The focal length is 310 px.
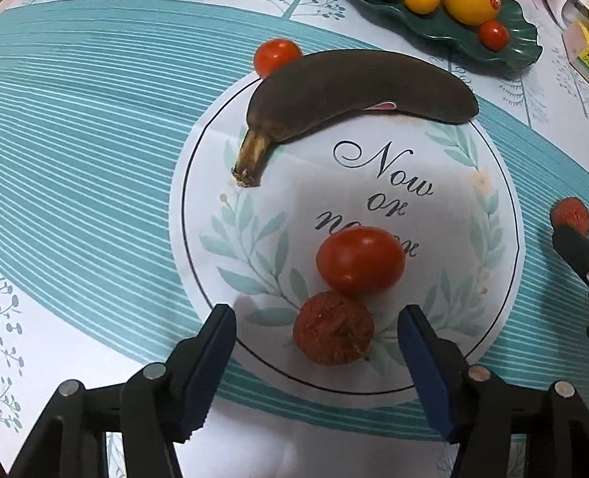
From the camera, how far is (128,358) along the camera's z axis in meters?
0.12

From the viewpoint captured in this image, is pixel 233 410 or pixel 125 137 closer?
pixel 233 410

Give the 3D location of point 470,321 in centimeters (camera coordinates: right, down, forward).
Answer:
(9.3, 4.5, 14.4)

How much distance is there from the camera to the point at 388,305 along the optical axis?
0.14 meters

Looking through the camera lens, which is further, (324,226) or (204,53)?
(204,53)

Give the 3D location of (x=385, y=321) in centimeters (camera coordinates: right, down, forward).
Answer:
(4.3, 3.9, 14.0)

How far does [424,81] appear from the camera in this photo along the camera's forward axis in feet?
0.49

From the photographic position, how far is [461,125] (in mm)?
177

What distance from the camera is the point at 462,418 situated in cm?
5.9

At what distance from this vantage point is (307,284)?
5.55 inches

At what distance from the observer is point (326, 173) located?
0.512 ft

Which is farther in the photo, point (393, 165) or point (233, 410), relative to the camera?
point (393, 165)

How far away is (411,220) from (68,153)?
0.652 ft

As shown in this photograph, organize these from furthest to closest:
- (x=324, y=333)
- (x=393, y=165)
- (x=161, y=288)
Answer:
1. (x=393, y=165)
2. (x=161, y=288)
3. (x=324, y=333)

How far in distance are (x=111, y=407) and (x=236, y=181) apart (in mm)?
114

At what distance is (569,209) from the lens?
14.9 centimetres

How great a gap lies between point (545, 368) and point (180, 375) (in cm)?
20.8

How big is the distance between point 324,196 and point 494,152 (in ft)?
0.42

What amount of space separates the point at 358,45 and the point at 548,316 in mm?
225

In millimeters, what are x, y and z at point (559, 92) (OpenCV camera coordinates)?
(280, -156, 215)

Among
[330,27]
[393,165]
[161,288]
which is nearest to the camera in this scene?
[161,288]

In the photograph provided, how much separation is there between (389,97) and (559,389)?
15.4 centimetres

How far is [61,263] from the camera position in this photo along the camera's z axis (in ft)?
0.42
